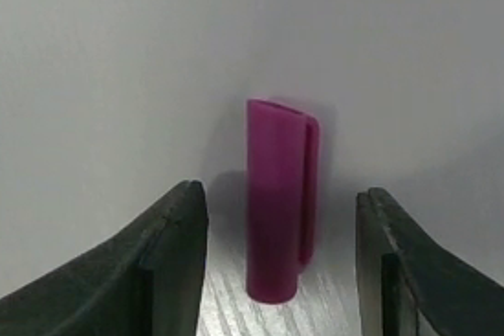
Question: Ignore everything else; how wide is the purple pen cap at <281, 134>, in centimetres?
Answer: I'd estimate 1.4cm.

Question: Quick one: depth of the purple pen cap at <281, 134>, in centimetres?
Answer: About 14.6cm from the camera.

